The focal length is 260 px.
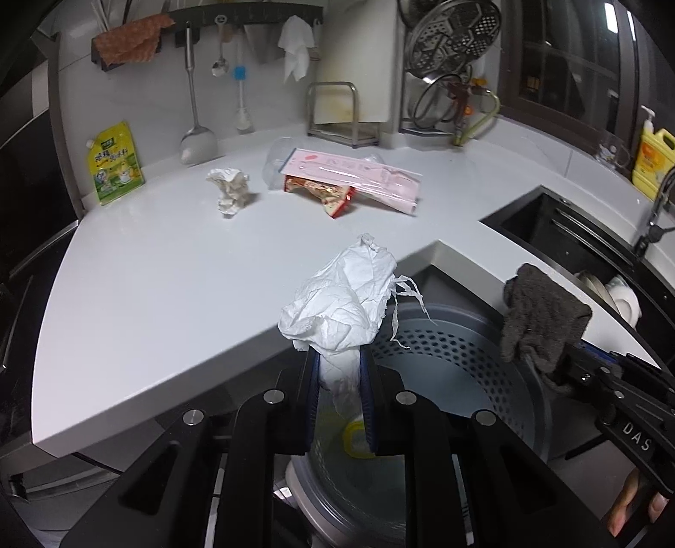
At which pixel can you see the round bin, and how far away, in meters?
(489, 367), 0.276 meters

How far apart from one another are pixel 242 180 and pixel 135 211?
0.810 feet

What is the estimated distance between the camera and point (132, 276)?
230 mm

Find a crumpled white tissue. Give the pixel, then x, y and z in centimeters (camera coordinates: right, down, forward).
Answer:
(340,303), at (0.1, 1.4, 12.1)

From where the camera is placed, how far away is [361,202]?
346 mm

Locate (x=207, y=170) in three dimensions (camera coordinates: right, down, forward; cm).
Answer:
(-28.6, -22.9, 49.5)

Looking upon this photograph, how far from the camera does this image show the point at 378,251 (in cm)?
15.7

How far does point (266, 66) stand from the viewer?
513 millimetres

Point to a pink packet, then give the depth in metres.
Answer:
(361, 177), 0.314 metres

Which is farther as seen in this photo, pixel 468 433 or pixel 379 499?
pixel 379 499

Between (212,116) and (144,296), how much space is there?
54.3 cm

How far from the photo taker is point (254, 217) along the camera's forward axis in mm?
315

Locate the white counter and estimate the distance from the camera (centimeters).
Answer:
(168, 294), 21.0 centimeters

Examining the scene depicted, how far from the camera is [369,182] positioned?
0.311 metres

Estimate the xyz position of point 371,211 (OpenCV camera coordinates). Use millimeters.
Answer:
(43, -80, 326)

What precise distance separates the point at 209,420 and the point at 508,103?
3.461 ft

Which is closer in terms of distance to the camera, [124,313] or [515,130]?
[124,313]

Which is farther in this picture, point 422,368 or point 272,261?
point 422,368

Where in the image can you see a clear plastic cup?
[278, 160]

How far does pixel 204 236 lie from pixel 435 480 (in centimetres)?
31.7

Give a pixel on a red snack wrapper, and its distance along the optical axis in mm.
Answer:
(327, 194), 313 mm

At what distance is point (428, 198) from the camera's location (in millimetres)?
365

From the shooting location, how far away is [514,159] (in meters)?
0.596
